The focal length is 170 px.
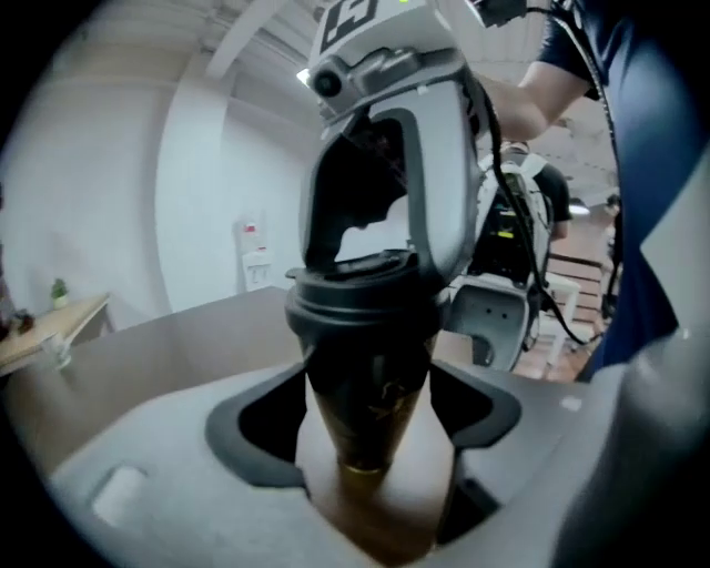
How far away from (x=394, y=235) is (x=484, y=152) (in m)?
2.876

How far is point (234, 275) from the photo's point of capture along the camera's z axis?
1.477 m

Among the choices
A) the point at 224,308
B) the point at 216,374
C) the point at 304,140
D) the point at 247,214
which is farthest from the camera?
the point at 304,140

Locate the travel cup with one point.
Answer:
(363,373)

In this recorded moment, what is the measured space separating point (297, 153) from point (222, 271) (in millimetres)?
1691

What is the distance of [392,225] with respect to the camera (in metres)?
4.245

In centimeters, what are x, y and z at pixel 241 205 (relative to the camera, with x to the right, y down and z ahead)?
(-120.0, -76.7, 140.5)

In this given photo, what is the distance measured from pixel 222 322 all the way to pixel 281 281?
5.508 ft

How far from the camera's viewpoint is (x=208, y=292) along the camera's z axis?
1.161 m

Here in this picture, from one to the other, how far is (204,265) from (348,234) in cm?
223.7

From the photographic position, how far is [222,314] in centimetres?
42.0

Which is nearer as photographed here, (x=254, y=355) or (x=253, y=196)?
(x=254, y=355)

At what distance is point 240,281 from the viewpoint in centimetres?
153.3

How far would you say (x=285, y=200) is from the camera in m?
1.812

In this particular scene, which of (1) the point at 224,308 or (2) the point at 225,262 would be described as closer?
(1) the point at 224,308

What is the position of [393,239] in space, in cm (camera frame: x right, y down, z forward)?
(92.7, -115.1, 443.6)

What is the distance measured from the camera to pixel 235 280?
149.4 centimetres

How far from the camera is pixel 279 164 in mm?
1614
